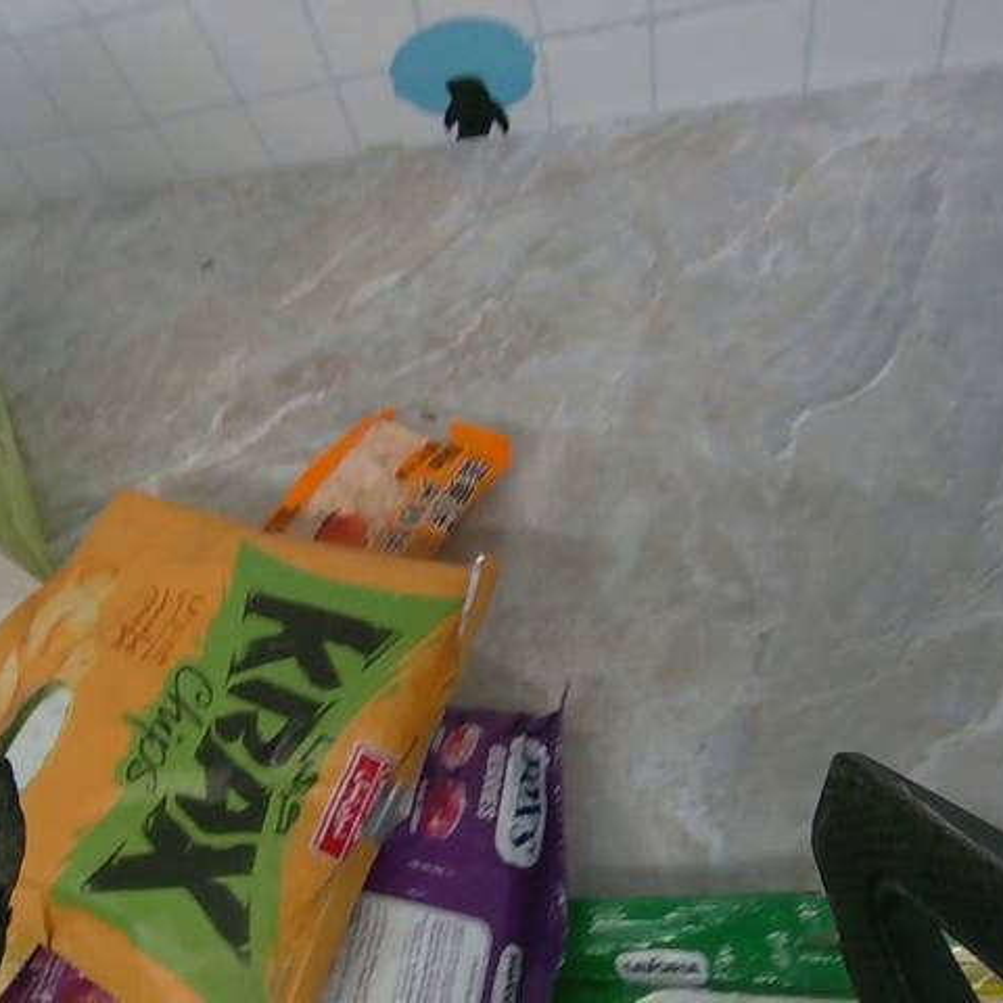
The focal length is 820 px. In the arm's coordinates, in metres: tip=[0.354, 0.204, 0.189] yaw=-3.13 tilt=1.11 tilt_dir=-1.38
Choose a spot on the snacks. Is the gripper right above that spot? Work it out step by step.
Snacks: pixel (205, 813)
Going straight down, the gripper lands at: (623, 969)
Offset right in the image ≈ -0.106 m
Offset up in the image ≈ 0.038 m
Image right, in the arm's axes = (cos(yaw), sin(yaw)) = (cos(-3.13), sin(-3.13)) = (-1.000, -0.012)
Image up, in the arm's axes = (-sin(yaw), cos(yaw)) = (0.012, -1.000)
Move = offset right × image right + offset up × image up = -0.106 × (-1.000, -0.012) + 0.038 × (0.012, -1.000) = (0.106, -0.037) m
New position = tip + move = (0.354, 0.204) + (0.106, -0.037) = (0.460, 0.167) m
Length of the move = √(0.106² + (-0.037)²) = 0.112 m
Lined up (within 0.02 m)? 0.112 ≥ 0.02, so no
